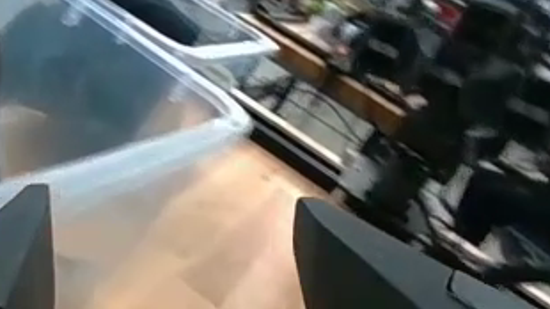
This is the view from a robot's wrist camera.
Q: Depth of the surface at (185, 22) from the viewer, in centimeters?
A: 43.0 cm
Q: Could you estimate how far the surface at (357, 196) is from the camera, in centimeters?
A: 77.3 cm
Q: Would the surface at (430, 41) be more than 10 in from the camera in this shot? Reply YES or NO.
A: YES
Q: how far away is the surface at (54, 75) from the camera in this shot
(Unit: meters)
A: 0.367 m
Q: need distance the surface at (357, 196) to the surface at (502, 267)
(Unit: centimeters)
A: 19.0 cm
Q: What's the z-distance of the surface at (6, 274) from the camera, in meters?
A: 0.067 m
